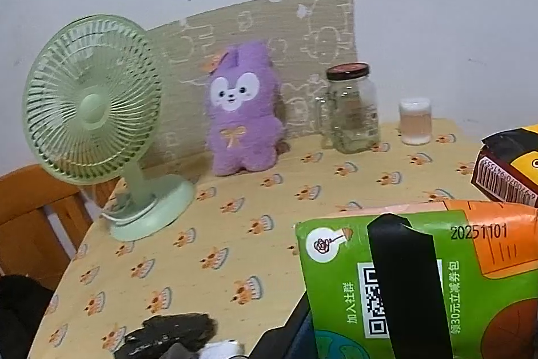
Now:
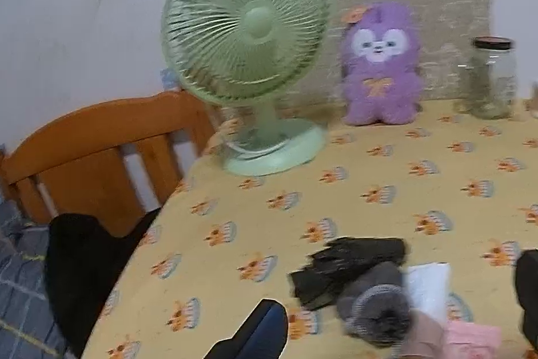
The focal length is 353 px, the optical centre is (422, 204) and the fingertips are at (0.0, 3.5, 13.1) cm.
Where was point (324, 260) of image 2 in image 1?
[131, 342]
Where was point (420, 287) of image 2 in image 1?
out of view
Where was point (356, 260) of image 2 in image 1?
[155, 342]
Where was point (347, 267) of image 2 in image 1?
[147, 348]
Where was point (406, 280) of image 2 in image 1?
out of view
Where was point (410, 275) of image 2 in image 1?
[202, 354]
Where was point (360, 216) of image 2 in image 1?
[193, 284]
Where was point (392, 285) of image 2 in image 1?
out of view
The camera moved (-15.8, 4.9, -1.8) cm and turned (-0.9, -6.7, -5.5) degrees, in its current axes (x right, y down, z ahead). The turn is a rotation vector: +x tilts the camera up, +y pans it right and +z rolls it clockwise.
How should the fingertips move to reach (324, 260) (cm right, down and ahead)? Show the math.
Match in image 1: (131, 342)
Lens distortion: too large to triangulate
Depth by eye ≈ 25.3 cm
Right of the camera ≈ -7.3 cm
Down from the camera ≈ 4.2 cm
From the fingertips = (right, down, depth) - fingertips = (-7.3, 4.2, 25.3) - (0.0, 3.5, 13.1) = (-7.3, 0.7, 12.2) cm
Would closing now pinch that exact spot? no
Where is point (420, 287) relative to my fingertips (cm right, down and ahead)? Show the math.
Match in image 1: out of view, so can't triangulate
Depth by eye ≈ 26.7 cm
Right of the camera = (x - centre x) * depth / focal length = (420 - 422) * 26.7 / 353 = -0.2 cm
Down from the camera = (y - centre y) * depth / focal length = (287 - 204) * 26.7 / 353 = 6.3 cm
From the fingertips = (right, down, depth) - fingertips = (-0.2, 6.3, 26.7) - (0.0, 3.5, 13.1) = (-0.2, 2.8, 13.6) cm
Would closing now pinch that exact spot? no
